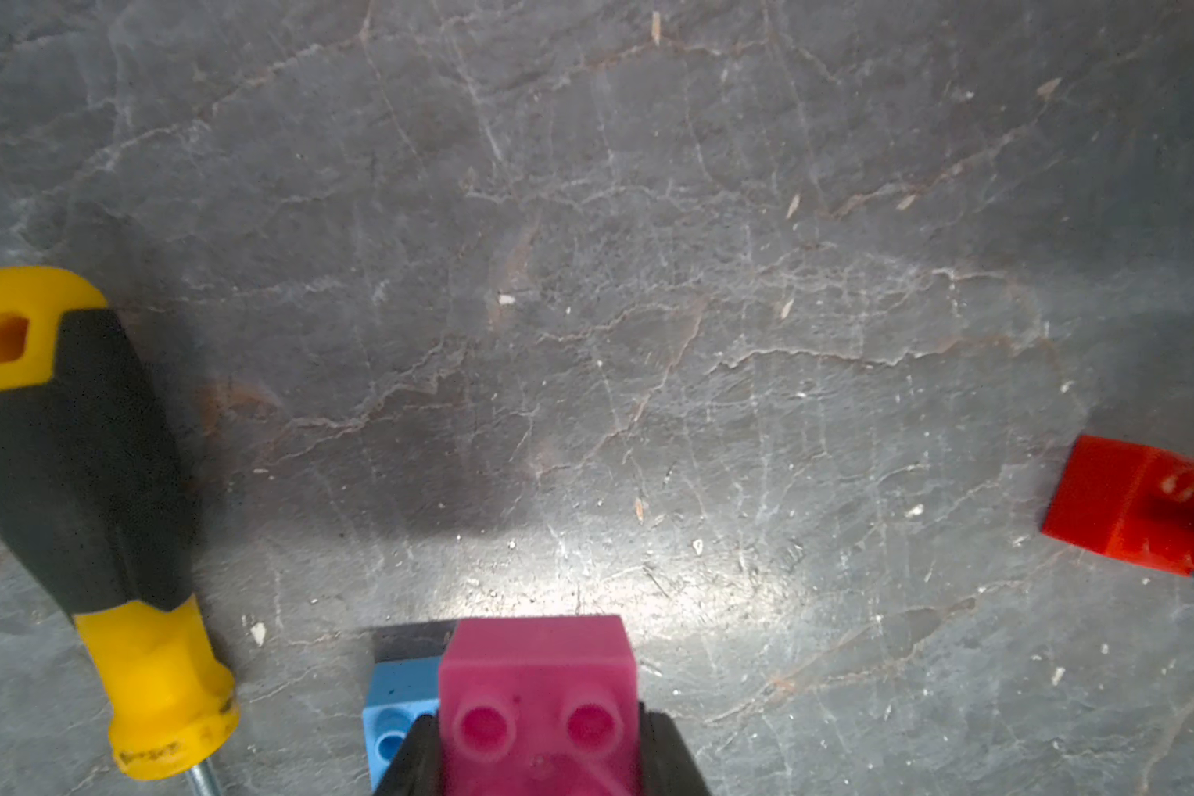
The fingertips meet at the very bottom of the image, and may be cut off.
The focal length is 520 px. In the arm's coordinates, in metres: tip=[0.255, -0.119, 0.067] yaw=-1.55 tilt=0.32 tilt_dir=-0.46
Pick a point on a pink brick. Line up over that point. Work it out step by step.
Pink brick: pixel (536, 679)
Where the gripper would land: (535, 753)
Gap right in the image: about -0.002 m
Gap up in the image: about 0.020 m
Image right, in the arm's axes = (cos(yaw), sin(yaw)) = (cos(-1.55), sin(-1.55)) = (0.021, -1.000)
Image up, in the arm's axes = (-sin(yaw), cos(yaw)) = (1.000, 0.021)
Move = gap right * image right + gap up * image up = -0.002 * (0.021, -1.000) + 0.020 * (1.000, 0.021) = (0.020, 0.002) m
New position = tip + move = (0.255, -0.119) + (0.020, 0.002) = (0.275, -0.117) m
Length of the move = sqrt(0.020^2 + 0.002^2) = 0.02010 m
Lined up before the move (within 0.02 m)? 0.02010 >= 0.02, so no
